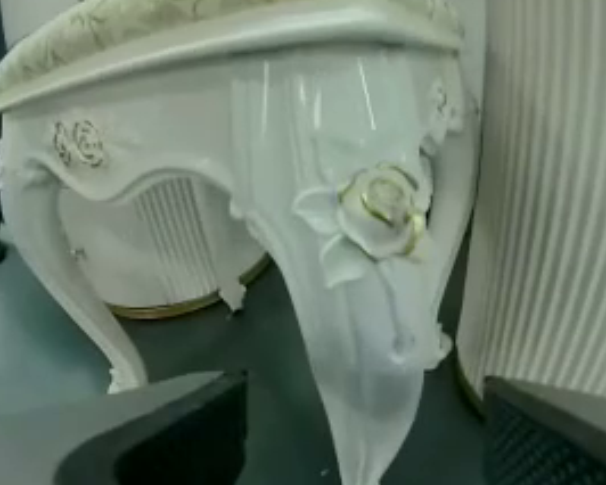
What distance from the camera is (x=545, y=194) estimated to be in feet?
0.67

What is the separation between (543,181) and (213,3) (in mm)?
228

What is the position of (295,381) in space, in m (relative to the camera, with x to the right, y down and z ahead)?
(-0.013, 0.181, 0.438)

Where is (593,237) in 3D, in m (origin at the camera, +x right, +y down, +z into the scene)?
(0.196, 0.000, 0.185)

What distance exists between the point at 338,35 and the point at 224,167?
65mm

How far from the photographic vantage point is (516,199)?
0.23 m

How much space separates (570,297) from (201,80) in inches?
10.87

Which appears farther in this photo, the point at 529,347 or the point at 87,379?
the point at 87,379

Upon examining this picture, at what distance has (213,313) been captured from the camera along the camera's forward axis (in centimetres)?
57.3

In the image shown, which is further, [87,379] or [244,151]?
[87,379]

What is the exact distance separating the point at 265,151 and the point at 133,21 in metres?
0.08

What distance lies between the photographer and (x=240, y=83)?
10.6 cm

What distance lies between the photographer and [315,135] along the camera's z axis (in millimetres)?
103

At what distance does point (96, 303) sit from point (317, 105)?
359 millimetres

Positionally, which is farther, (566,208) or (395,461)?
(395,461)

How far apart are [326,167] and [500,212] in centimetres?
21.1

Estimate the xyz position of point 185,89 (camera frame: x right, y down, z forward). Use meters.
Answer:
(-0.045, -0.056, 0.121)

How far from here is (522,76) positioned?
0.630 ft

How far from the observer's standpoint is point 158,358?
0.50 metres

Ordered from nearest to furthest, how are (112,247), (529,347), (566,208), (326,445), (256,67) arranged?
(256,67) < (566,208) < (529,347) < (326,445) < (112,247)

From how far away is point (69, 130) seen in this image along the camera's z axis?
173mm

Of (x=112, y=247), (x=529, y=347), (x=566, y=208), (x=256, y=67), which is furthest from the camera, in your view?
(x=112, y=247)

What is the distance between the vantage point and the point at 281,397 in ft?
1.38
